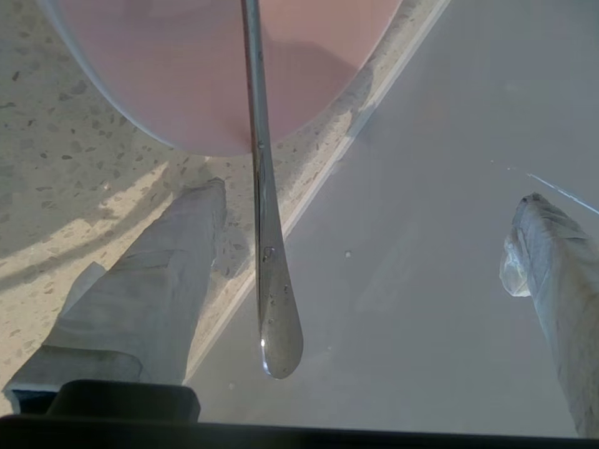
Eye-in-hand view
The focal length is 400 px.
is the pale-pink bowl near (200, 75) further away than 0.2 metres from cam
Nope
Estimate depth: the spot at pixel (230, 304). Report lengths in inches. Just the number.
7.4
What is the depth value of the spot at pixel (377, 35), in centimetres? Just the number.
14.1
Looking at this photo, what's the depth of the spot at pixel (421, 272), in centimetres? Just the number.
17.1
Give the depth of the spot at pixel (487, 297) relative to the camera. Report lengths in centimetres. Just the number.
16.2
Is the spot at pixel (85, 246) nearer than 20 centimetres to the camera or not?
Yep
